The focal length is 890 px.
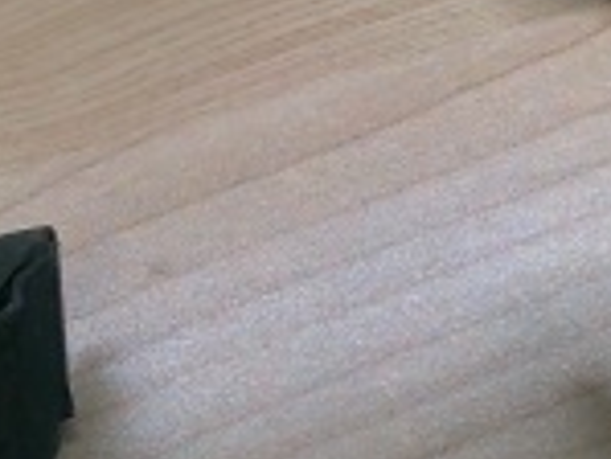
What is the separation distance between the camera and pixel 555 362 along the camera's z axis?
10.9 cm

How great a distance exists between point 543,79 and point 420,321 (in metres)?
0.044

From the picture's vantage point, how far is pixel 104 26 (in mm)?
135

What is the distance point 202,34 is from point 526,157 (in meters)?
0.051

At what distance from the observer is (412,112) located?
0.128 m

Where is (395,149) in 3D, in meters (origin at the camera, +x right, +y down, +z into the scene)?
(0.012, -0.011, 0.125)

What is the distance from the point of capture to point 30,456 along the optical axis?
80mm

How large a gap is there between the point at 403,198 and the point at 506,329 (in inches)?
0.88

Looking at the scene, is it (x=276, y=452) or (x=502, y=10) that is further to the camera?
(x=502, y=10)

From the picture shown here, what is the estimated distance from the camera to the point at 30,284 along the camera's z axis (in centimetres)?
8.2

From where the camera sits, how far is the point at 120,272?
11.4 centimetres

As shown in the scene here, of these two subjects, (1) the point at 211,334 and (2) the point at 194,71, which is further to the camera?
(2) the point at 194,71

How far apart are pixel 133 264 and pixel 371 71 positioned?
0.046 metres

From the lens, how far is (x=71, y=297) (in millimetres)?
112

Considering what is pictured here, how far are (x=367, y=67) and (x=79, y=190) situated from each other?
0.149ft

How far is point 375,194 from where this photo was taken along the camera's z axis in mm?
121

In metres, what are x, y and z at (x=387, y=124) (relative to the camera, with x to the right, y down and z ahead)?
(0.011, -0.015, 0.127)

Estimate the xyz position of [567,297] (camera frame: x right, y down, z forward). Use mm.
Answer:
(33, 9, 114)

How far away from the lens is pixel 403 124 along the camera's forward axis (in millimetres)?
127
